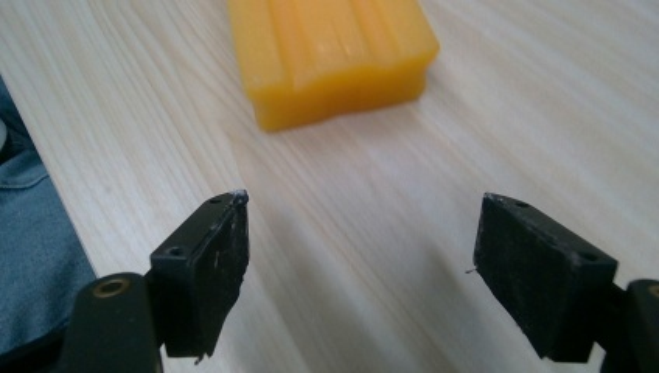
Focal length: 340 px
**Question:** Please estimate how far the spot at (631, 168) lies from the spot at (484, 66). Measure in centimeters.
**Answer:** Around 7.1 cm, point to point.

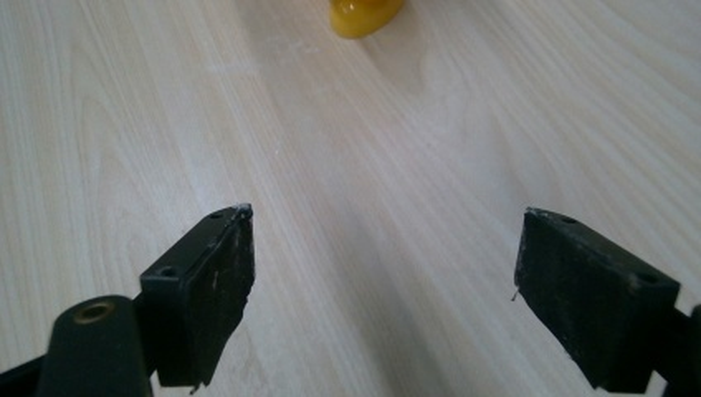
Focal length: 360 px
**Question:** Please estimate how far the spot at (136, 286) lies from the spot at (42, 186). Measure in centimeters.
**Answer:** Around 8.3 cm, point to point.

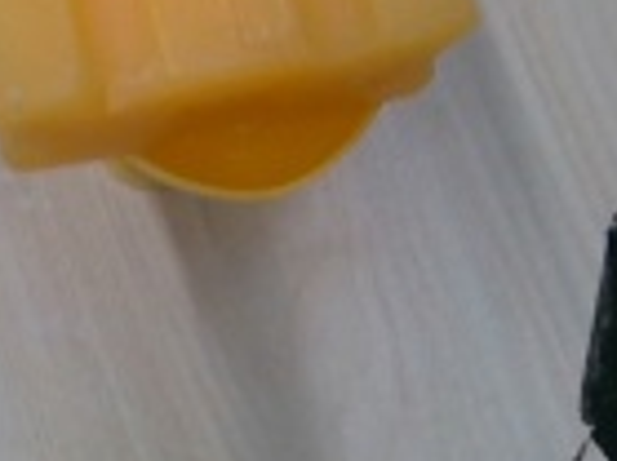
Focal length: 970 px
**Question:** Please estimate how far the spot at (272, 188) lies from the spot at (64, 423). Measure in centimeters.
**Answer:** Around 7.8 cm, point to point.

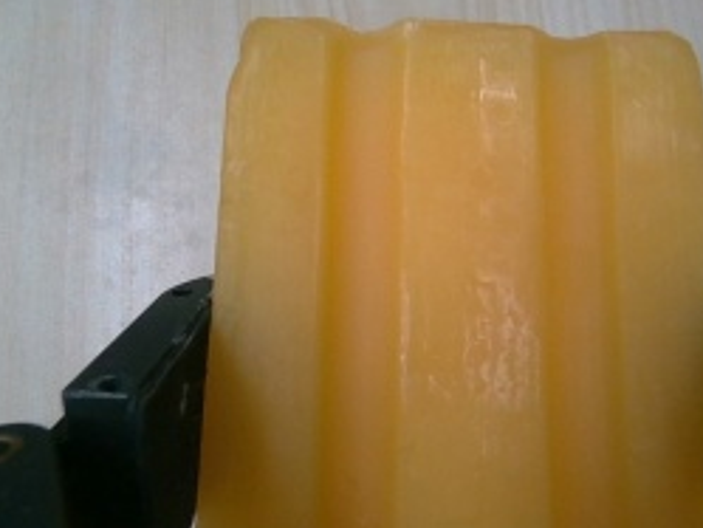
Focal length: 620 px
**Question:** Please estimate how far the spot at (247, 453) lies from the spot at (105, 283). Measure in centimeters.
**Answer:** Around 13.4 cm, point to point.

